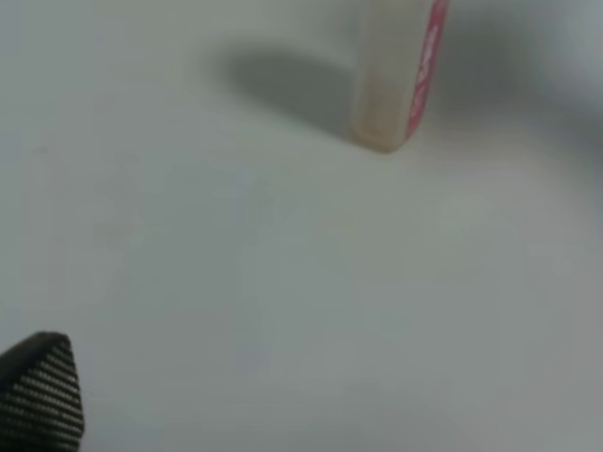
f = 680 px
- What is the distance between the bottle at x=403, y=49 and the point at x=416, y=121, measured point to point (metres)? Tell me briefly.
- ~0.063 metres
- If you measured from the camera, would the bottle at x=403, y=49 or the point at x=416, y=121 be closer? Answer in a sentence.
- The bottle at x=403, y=49 sits closer.
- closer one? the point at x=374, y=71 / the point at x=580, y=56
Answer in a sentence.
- The nearer one is the point at x=374, y=71.
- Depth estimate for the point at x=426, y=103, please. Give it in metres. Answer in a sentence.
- It's 0.389 metres away.
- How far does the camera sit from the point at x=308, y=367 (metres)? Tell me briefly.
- Close to 0.285 metres.
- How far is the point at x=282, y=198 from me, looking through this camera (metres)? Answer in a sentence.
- It's roughly 0.344 metres from the lens.
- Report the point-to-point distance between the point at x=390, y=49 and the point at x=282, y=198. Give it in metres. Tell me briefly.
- About 0.090 metres apart.
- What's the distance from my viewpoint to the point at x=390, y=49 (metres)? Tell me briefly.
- Close to 0.314 metres.
